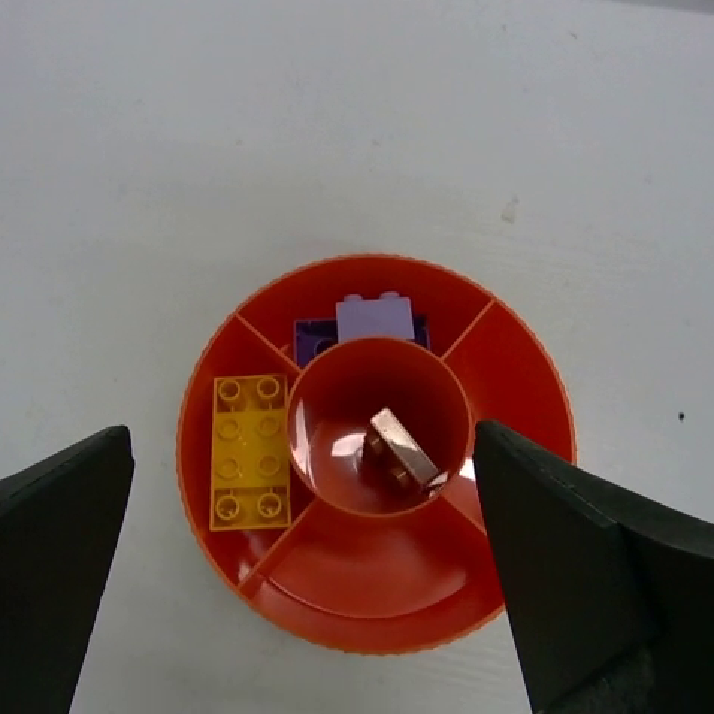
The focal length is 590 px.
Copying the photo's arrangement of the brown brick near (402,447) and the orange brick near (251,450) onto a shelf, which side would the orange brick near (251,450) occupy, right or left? left
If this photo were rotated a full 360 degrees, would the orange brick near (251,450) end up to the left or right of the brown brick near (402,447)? left
